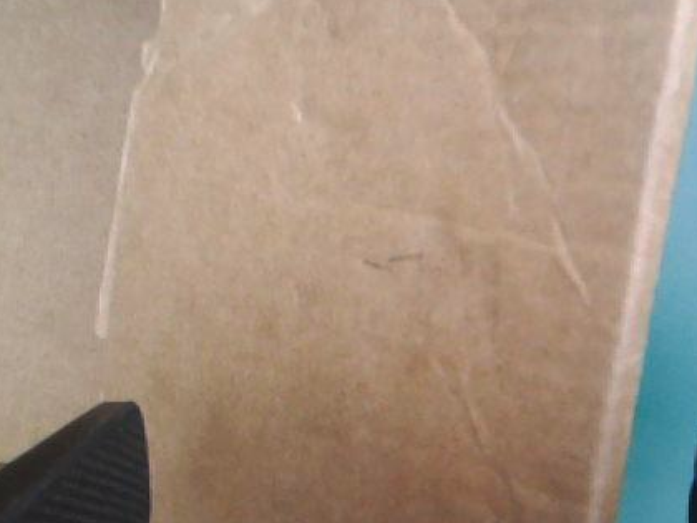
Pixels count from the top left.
1. Tell me the distance from the viewpoint to point column 116, row 57. Give it in m. Roughly is fine. Use a full sentence.
The scene depth at point column 116, row 57 is 0.25 meters.
2. Tell me the distance from the viewpoint to point column 24, row 151. Give it in m. Roughly is fine. Use a full sentence.
The scene depth at point column 24, row 151 is 0.25 meters.
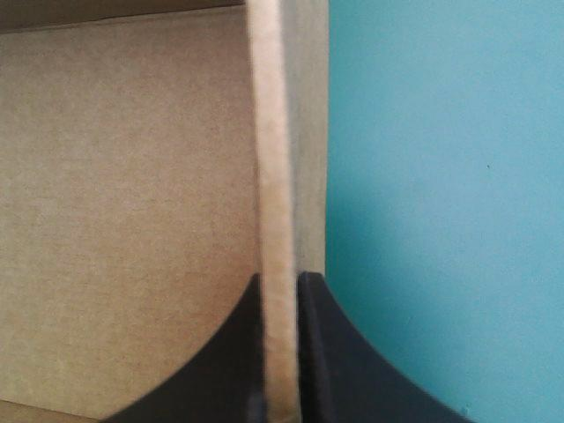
3. Tell me the distance from the viewpoint to point column 265, row 345. Give it in m. Roughly is fine. Use a full sentence.
The scene depth at point column 265, row 345 is 0.09 meters.
4. Tell me the distance from the viewpoint to point column 270, row 356. Give it in m. Roughly is fine. Use a full sentence.
The scene depth at point column 270, row 356 is 0.09 meters.
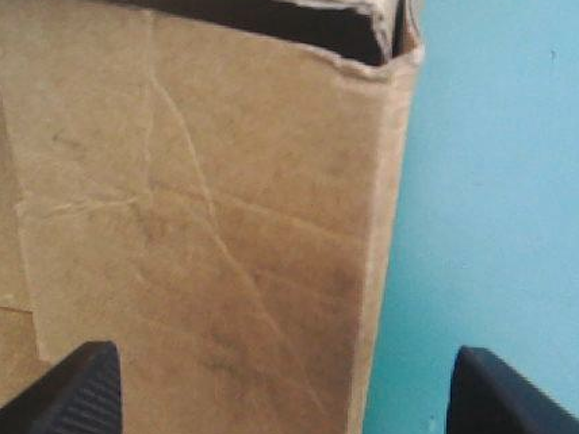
5. Tell me the distance from the viewpoint to point column 552, row 262. Give it in m. Roughly is fine. Use a full sentence.
The scene depth at point column 552, row 262 is 0.29 meters.
6. Tell me the distance from the viewpoint to point column 397, row 256. Give it in m. Roughly is fine. Use a full sentence.
The scene depth at point column 397, row 256 is 0.30 meters.
